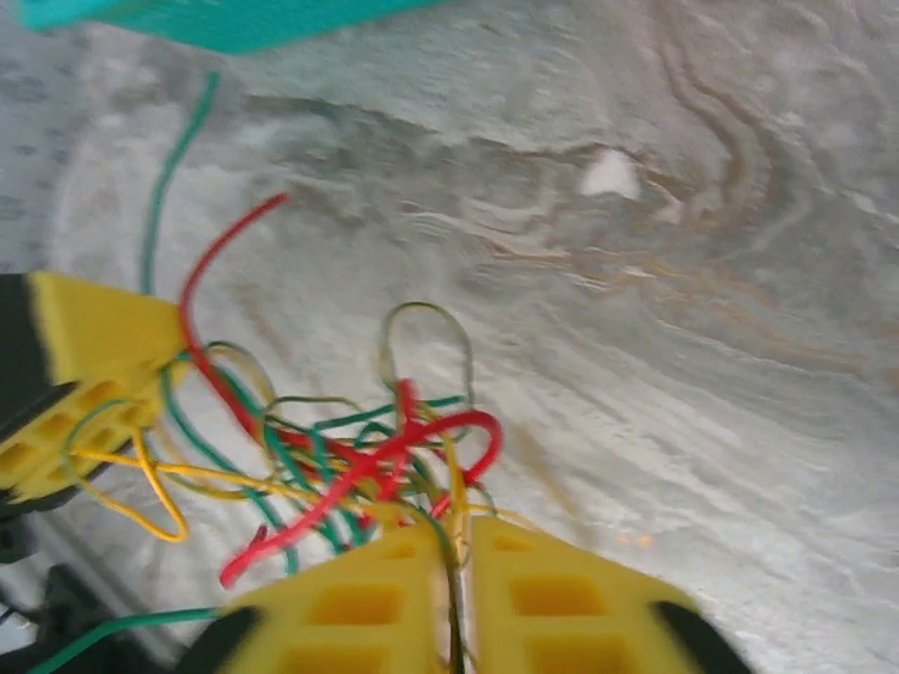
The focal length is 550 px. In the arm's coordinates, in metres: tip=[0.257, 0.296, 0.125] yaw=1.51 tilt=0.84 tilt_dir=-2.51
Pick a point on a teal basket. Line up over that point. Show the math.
Teal basket: pixel (229, 27)
Where the gripper would land: (648, 487)
Error right in the image ~ -0.183 m
Error up in the image ~ 0.231 m
Image right, in the arm's axes = (cos(yaw), sin(yaw)) = (cos(1.51), sin(1.51)) = (0.061, 0.998)
Image up, in the arm's axes = (-sin(yaw), cos(yaw)) = (-0.998, 0.061)
Move = error right * image right + error up * image up = -0.183 * (0.061, 0.998) + 0.231 * (-0.998, 0.061) = (-0.242, -0.169) m
New position = tip + move = (0.257, 0.296) + (-0.242, -0.169) = (0.015, 0.127) m
Length of the move = sqrt((-0.242)**2 + (-0.169)**2) = 0.295 m
Already lined up (within 0.02 m)? 0.295 >= 0.02, so no
